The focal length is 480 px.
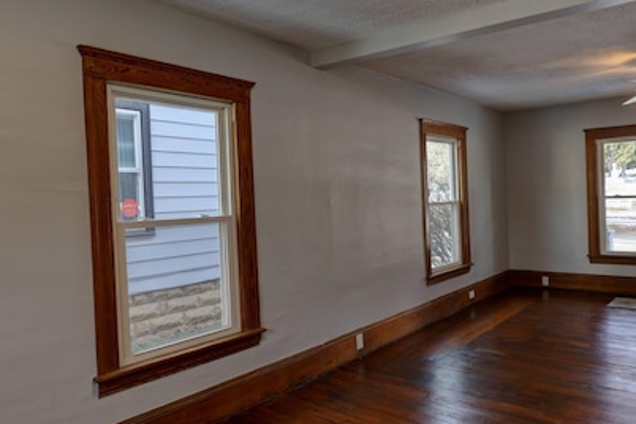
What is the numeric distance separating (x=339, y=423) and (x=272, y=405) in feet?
1.79

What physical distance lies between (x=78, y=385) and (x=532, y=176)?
247 inches

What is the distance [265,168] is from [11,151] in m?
1.56

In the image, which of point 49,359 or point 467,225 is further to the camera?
point 467,225

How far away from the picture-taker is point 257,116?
3469 millimetres

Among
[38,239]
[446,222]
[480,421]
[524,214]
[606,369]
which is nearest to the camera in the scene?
[38,239]

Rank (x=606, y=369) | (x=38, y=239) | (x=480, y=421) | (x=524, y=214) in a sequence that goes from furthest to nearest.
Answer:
(x=524, y=214), (x=606, y=369), (x=480, y=421), (x=38, y=239)

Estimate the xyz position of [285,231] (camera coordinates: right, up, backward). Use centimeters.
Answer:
(-23, -15, -366)

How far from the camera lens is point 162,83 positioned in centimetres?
291

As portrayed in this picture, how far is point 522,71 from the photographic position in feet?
15.1

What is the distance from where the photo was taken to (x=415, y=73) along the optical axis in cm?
469

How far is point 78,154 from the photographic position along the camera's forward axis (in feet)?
8.47

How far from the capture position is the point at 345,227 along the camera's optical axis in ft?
13.8

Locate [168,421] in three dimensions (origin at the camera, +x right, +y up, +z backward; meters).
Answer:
(-0.87, -1.23, -2.89)

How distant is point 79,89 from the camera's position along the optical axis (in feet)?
8.51

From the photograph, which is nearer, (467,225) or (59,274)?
(59,274)

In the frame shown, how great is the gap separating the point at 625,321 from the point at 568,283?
174cm

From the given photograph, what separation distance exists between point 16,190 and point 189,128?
1.09 meters

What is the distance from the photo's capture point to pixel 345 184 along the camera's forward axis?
166 inches

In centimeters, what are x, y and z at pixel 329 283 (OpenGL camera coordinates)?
(11, -60, -402)

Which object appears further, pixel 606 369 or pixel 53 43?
pixel 606 369

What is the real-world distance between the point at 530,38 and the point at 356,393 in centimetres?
298

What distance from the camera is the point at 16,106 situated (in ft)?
7.85
